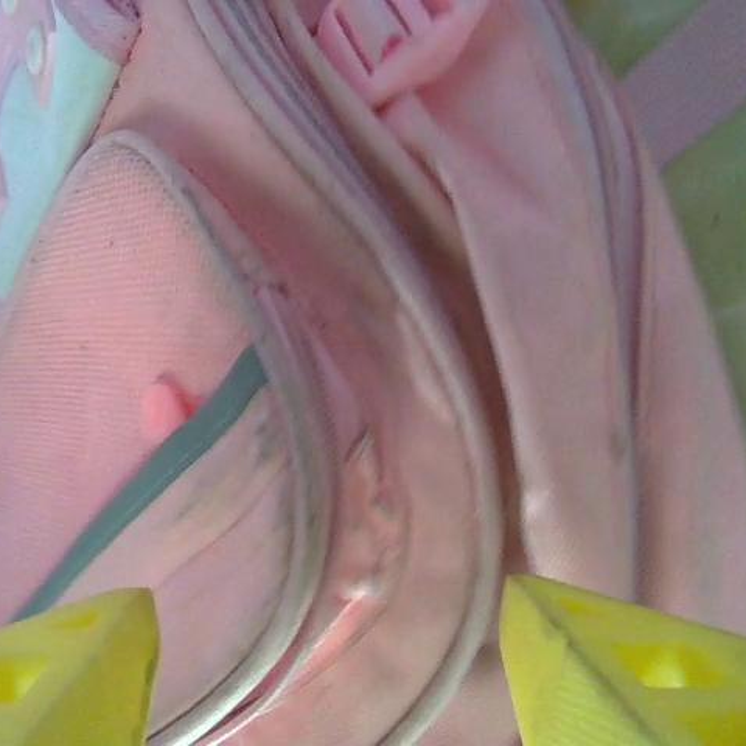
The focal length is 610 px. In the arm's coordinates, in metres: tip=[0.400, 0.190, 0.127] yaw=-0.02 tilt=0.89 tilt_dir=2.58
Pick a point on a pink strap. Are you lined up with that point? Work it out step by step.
Pink strap: pixel (728, 50)
Where the gripper would land if it went straight down: (495, 540)
Offset right in the image ≈ 0.029 m
Offset up in the image ≈ 0.110 m
Image right, in the arm's axes = (cos(yaw), sin(yaw)) = (cos(-0.02), sin(-0.02)) = (1.000, -0.020)
Image up, in the arm's axes = (-sin(yaw), cos(yaw)) = (0.020, 1.000)
Move = offset right · image right + offset up · image up = 0.029 · (1.000, -0.020) + 0.110 · (0.020, 1.000) = (0.031, 0.109) m
Target = tip + move = (0.400, 0.190) + (0.031, 0.109) = (0.431, 0.299) m
Distance to move = √(0.031² + 0.109²) = 0.113 m
Lined up (within 0.02 m)? 0.113 ≥ 0.02, so no
